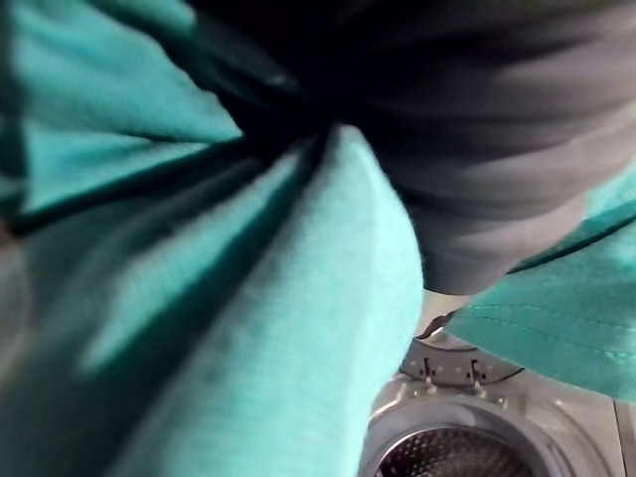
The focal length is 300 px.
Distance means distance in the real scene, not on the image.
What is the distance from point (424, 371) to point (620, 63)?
0.612 meters

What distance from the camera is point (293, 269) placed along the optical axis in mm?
63

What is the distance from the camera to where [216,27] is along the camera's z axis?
6.2 cm

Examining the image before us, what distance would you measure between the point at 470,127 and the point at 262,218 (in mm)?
50

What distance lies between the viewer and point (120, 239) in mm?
60

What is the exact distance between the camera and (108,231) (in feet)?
0.203

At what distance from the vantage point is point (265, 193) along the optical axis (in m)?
0.068

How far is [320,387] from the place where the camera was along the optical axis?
0.211 ft

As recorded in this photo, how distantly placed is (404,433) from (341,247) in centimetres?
62.8

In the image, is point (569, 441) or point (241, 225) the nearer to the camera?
point (241, 225)

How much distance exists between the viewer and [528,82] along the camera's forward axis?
6.1 centimetres

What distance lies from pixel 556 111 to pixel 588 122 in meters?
0.013

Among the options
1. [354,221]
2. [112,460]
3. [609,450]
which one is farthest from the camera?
[609,450]

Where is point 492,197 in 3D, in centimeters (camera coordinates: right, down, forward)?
(4.6, -1.4, 8.3)

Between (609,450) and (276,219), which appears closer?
(276,219)

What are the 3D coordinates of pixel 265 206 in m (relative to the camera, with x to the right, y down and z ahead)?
(-0.013, -0.010, 0.067)

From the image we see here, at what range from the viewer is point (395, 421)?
57.4 centimetres

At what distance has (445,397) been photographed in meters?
0.551

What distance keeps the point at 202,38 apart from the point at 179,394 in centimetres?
7.1

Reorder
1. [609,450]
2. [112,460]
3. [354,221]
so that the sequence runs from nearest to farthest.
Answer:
[112,460] < [354,221] < [609,450]

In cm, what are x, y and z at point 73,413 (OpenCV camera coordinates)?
(-4.5, 2.9, 5.3)

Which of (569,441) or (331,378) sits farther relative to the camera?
(569,441)

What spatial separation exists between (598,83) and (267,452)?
0.330 ft
